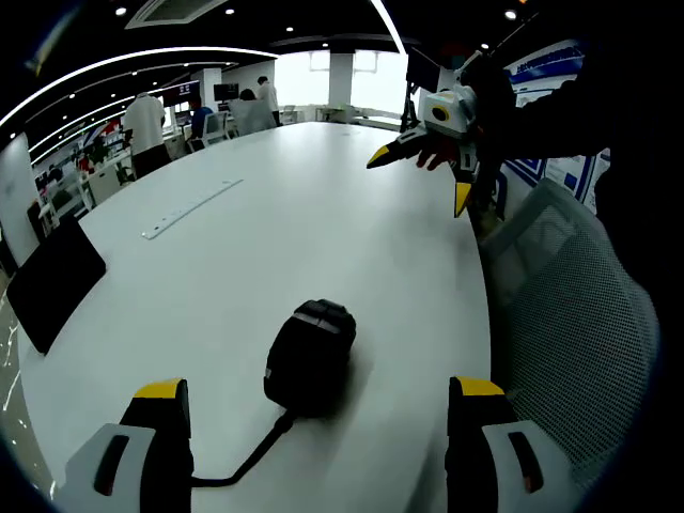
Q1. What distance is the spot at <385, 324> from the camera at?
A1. 24.1 cm

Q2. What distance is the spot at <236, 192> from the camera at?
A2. 48.0 cm

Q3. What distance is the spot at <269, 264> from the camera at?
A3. 30.4 cm

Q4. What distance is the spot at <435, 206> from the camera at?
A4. 46.8 cm

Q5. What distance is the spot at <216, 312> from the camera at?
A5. 24.0 cm

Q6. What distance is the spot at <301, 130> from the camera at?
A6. 117.4 cm

